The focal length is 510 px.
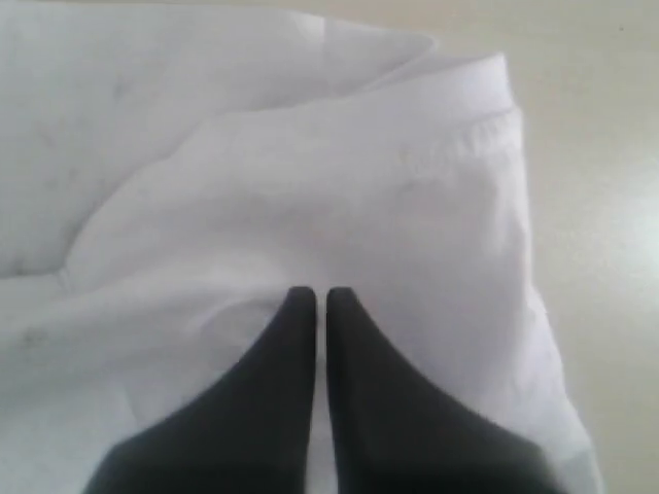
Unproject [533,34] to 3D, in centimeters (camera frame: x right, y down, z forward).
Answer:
(9.7, -8.9, 24.1)

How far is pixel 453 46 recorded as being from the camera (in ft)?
0.720

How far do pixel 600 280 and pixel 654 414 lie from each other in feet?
0.262

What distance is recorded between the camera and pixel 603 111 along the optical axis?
25.9 centimetres

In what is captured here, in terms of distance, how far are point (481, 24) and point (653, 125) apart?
12.1 centimetres

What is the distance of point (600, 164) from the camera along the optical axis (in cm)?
25.5

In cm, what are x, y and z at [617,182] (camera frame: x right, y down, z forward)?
(14.6, -2.1, 25.9)

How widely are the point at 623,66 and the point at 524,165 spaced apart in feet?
0.309

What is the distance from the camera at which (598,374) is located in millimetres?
245

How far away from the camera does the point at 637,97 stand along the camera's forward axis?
27.0 centimetres

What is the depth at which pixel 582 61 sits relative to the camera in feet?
0.832

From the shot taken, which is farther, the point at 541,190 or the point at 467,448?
the point at 541,190

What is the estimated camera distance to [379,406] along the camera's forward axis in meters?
0.073

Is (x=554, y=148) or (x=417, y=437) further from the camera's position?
(x=554, y=148)

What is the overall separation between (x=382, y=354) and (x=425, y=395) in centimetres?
1.5

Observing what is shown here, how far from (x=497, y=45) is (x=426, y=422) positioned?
20.5 cm

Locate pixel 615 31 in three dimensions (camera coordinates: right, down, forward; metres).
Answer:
(0.149, -0.100, 0.266)

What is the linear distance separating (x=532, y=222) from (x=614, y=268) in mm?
56

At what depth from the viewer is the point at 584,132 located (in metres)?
0.252

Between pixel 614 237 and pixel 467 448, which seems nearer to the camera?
pixel 467 448

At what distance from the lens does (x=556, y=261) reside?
23.8 cm
